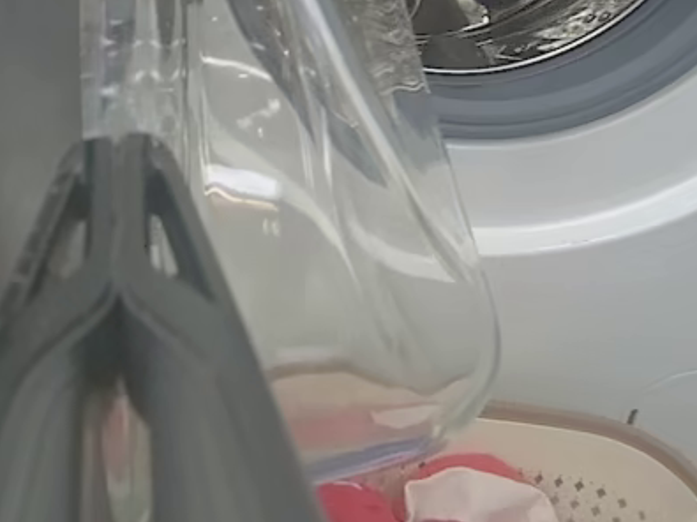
Pixel (689, 9) lies at roughly 56.1 centimetres from the camera.
Pixel (636, 309) lies at roughly 66.7 centimetres from the camera.
Pixel (673, 268) lies at roughly 64.7 centimetres from the camera.
Pixel (673, 134) lies at roughly 60.4 centimetres from the camera.
Pixel (643, 267) lies at roughly 64.5 centimetres from the camera.
Pixel (592, 427) lies at roughly 63.7 centimetres from the camera.
The image puts pixel (583, 256) at a depth of 63.8 centimetres.
distance from pixel (673, 134) to pixel (643, 267) is roughly 9.4 centimetres
